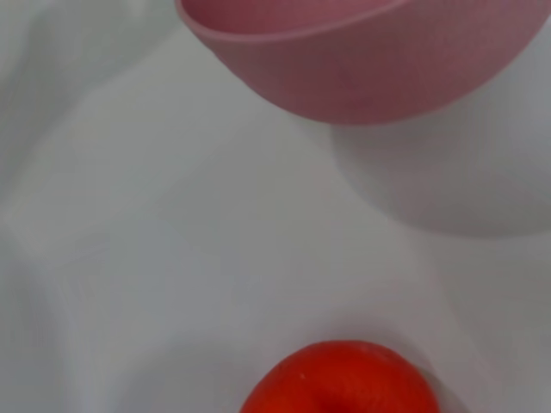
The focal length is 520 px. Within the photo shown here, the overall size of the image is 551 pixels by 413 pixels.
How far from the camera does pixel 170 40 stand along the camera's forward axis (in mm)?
380

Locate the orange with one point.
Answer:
(340, 379)

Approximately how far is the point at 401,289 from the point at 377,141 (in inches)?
3.49

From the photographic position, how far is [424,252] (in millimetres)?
253

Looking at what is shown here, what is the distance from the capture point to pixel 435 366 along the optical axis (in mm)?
226

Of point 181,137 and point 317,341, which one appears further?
point 181,137

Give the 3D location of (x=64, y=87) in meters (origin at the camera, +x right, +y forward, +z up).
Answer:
(-0.157, 0.380, 0.087)

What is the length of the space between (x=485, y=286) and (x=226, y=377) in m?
0.126

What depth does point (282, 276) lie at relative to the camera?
264 mm

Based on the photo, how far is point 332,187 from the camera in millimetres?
284

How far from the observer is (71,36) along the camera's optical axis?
0.410m

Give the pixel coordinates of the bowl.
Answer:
(362, 60)

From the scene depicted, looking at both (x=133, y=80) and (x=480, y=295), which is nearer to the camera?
(x=480, y=295)

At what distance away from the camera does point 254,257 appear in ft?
0.895

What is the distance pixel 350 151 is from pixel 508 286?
108mm

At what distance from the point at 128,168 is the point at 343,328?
6.64 inches

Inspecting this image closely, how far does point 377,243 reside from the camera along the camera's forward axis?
0.261 meters

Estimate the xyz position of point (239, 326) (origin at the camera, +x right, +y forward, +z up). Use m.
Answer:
(-0.020, 0.255, -0.058)
